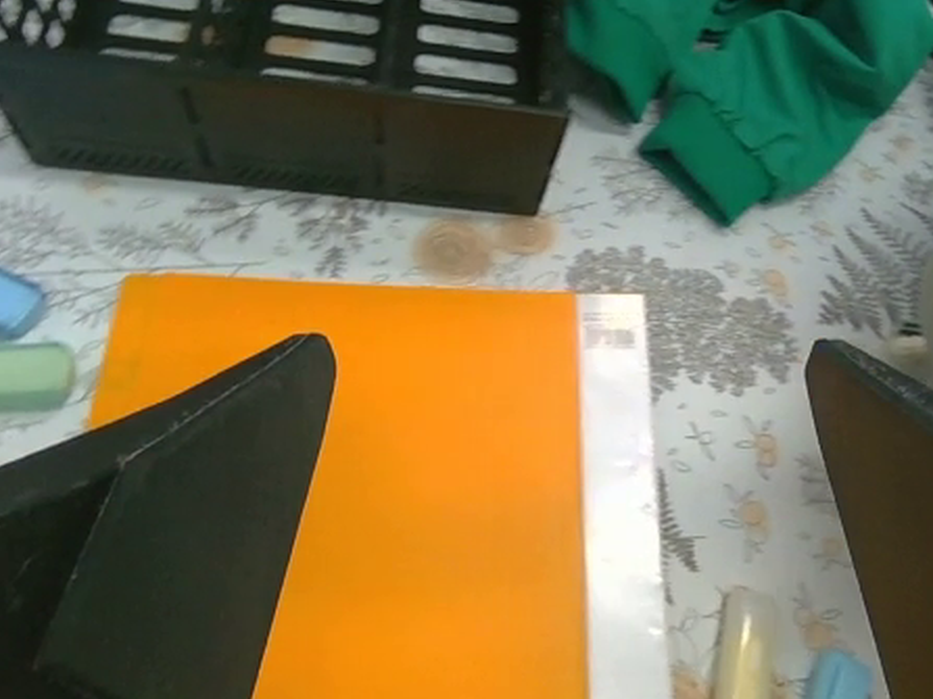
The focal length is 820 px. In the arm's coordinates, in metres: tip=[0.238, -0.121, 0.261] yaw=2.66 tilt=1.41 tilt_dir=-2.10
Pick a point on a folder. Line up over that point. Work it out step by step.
Folder: at (428, 622)
Spot straight below the gripper: (433, 569)
Error right in the image ≈ -0.001 m
Error up in the image ≈ -0.021 m
Image right, in the arm's axes = (cos(yaw), sin(yaw)) = (cos(2.66), sin(2.66)) = (-0.886, 0.463)
Image up, in the arm's axes = (-sin(yaw), cos(yaw)) = (-0.463, -0.886)
Move = error right × image right + error up × image up = -0.001 × (-0.886, 0.463) + (-0.021) × (-0.463, -0.886) = (0.011, 0.018) m
Goal = tip + move = (0.238, -0.121) + (0.011, 0.018) = (0.249, -0.103) m
Length of the move = √(0.011² + 0.018²) = 0.021 m
Lined up before the move (within 0.02 m)? 0.021 ≥ 0.02, so no
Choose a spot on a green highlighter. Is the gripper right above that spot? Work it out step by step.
Green highlighter: at (15, 376)
Spot straight below the gripper: (433, 569)
Error right in the image ≈ -0.181 m
Error up in the image ≈ 0.068 m
Image right, in the arm's axes = (cos(yaw), sin(yaw)) = (cos(2.66), sin(2.66)) = (-0.886, 0.463)
Image up, in the arm's axes = (-sin(yaw), cos(yaw)) = (-0.463, -0.886)
Move = error right × image right + error up × image up = -0.181 × (-0.886, 0.463) + 0.068 × (-0.463, -0.886) = (0.129, -0.144) m
Goal = tip + move = (0.238, -0.121) + (0.129, -0.144) = (0.367, -0.265) m
Length of the move = √(0.129² + (-0.144)²) = 0.193 m
Lined up (within 0.02 m)? 0.193 ≥ 0.02, so no
